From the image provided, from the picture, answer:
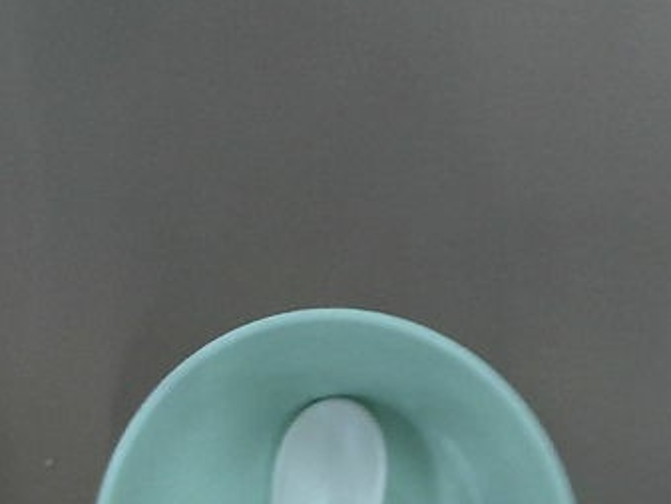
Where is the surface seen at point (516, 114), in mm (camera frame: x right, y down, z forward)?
(59, -45, 295)

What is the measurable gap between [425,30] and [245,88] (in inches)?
2.53

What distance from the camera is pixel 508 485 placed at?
257mm

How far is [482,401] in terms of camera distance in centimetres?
24.5

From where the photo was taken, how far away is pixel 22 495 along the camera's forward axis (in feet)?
1.064

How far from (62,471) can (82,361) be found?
3.7cm

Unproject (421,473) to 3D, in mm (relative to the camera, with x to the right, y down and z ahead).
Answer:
(27, 69, 286)

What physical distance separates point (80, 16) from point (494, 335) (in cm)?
18.5

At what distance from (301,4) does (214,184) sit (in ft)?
0.224

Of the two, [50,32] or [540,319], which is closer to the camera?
[540,319]

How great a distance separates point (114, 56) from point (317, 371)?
14.1 cm

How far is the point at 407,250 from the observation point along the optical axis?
30.0 centimetres

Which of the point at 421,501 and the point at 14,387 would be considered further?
the point at 14,387

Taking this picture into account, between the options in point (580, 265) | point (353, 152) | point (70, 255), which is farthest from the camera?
point (70, 255)

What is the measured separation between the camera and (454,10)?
0.304 metres

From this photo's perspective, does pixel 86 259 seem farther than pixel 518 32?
Yes

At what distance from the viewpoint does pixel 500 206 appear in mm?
294

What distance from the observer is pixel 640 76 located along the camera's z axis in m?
0.287

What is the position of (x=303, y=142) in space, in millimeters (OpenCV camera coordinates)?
(-11, -37, 312)

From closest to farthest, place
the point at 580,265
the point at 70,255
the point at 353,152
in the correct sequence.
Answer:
the point at 580,265 → the point at 353,152 → the point at 70,255

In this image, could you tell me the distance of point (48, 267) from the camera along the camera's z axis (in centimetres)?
33.0

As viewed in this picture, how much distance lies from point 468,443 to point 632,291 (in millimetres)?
70

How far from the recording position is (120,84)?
33.0 centimetres
